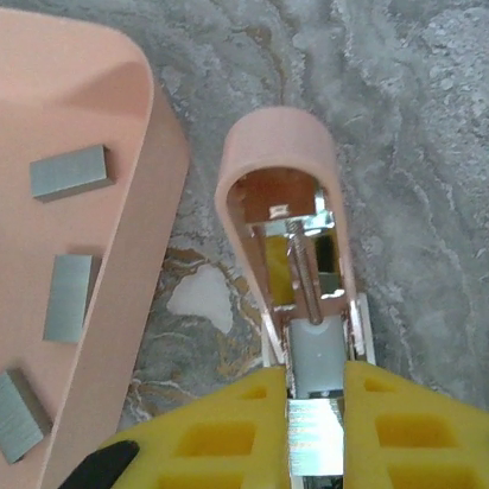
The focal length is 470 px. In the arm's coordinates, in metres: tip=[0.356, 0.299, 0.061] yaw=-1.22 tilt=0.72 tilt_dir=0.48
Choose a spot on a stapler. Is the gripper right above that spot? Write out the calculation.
Stapler: at (284, 248)
Where the gripper would land: (325, 381)
Error right in the picture ≈ -0.005 m
Error up in the picture ≈ 0.029 m
Picture right, in the arm's axes = (cos(yaw), sin(yaw)) = (cos(-1.22), sin(-1.22)) = (0.344, -0.939)
Picture up, in the arm's axes = (-sin(yaw), cos(yaw)) = (0.939, 0.344)
Move = error right × picture right + error up × picture up = -0.005 × (0.344, -0.939) + 0.029 × (0.939, 0.344) = (0.026, 0.015) m
Goal = tip + move = (0.356, 0.299) + (0.026, 0.015) = (0.382, 0.314) m
Distance to move = √(0.026² + 0.015²) = 0.030 m
Lined up (within 0.02 m)? 0.030 ≥ 0.02, so no
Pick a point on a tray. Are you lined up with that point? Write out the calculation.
Tray: at (147, 189)
Where the gripper would land: (325, 381)
Error right in the picture ≈ -0.041 m
Error up in the picture ≈ 0.047 m
Picture right, in the arm's axes = (cos(yaw), sin(yaw)) = (cos(-1.22), sin(-1.22)) = (0.344, -0.939)
Picture up, in the arm's axes = (-sin(yaw), cos(yaw)) = (0.939, 0.344)
Move = error right × picture right + error up × picture up = -0.041 × (0.344, -0.939) + 0.047 × (0.939, 0.344) = (0.030, 0.055) m
Goal = tip + move = (0.356, 0.299) + (0.030, 0.055) = (0.386, 0.354) m
Distance to move = √(0.030² + 0.055²) = 0.063 m
Lined up (within 0.02 m)? 0.063 ≥ 0.02, so no
